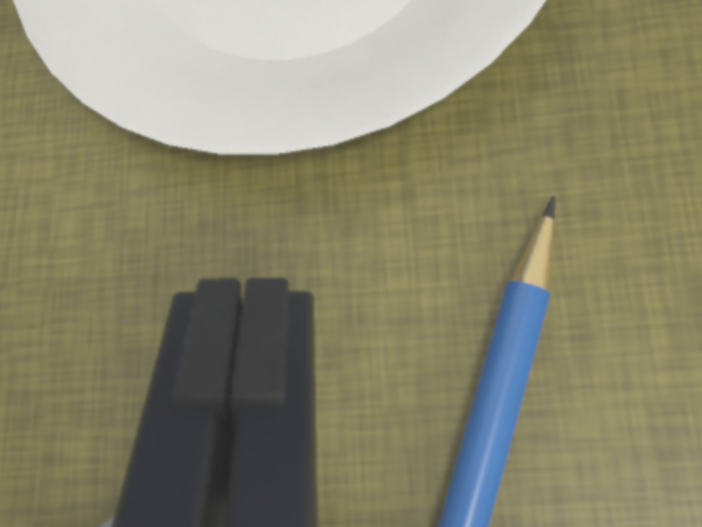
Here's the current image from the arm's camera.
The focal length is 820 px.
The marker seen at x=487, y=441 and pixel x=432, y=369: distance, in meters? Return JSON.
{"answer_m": 0.026}
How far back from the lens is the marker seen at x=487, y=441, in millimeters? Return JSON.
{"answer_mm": 202}
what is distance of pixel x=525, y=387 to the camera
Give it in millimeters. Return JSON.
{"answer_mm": 209}
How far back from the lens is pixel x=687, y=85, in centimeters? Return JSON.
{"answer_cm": 23.2}
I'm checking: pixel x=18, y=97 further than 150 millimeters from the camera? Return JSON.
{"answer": true}
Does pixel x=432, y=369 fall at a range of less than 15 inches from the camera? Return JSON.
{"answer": true}
